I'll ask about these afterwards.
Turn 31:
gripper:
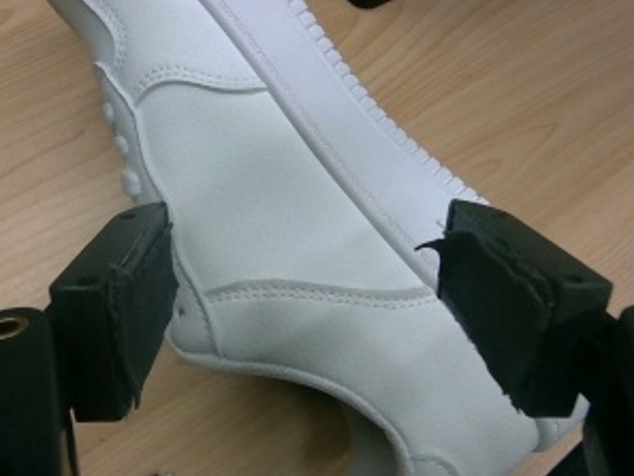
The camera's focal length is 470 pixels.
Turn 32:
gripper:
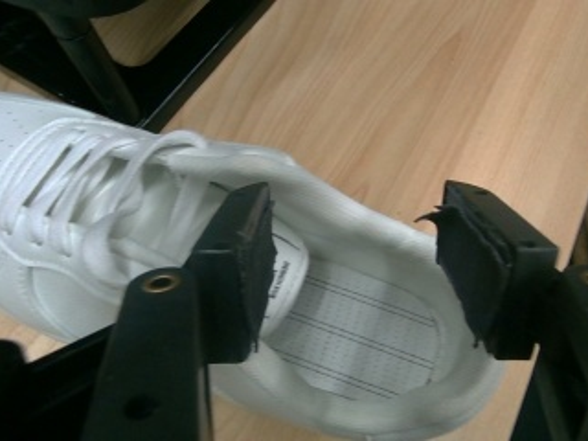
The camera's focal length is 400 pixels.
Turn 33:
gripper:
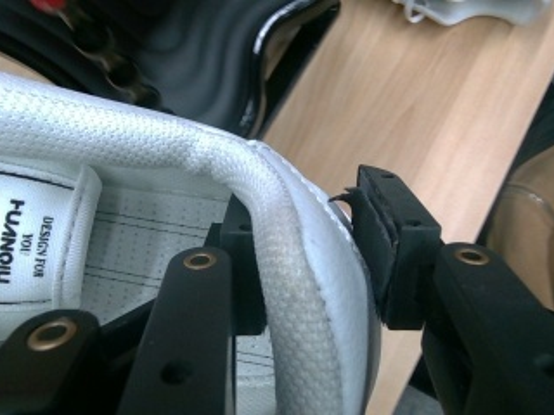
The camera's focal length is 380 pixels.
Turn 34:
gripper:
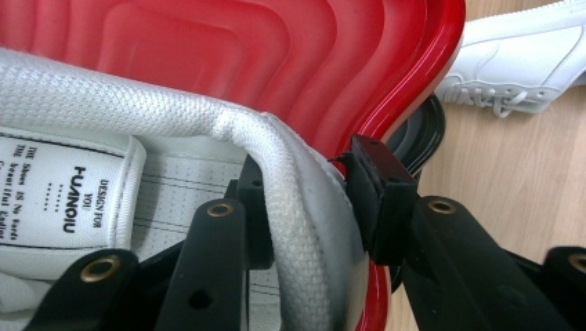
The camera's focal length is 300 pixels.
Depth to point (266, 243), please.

3.4 inches.

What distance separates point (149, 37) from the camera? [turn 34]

6.6 inches.

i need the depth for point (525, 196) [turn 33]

15.9 inches.

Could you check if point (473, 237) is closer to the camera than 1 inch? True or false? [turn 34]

False.

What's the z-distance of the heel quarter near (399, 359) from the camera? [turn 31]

5.5 inches.

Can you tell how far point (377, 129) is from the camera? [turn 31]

6.3 inches.

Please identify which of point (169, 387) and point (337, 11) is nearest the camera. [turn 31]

Point (169, 387).

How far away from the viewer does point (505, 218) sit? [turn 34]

15.6 inches.

